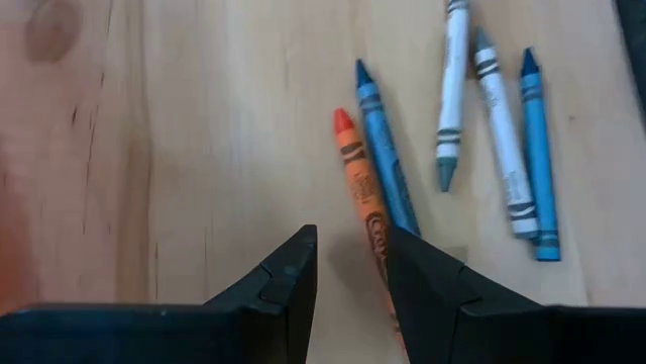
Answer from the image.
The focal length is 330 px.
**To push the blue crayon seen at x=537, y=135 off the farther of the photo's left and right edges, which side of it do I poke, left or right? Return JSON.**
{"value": "right"}

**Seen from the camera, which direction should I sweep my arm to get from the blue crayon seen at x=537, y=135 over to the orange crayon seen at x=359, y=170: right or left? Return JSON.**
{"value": "left"}

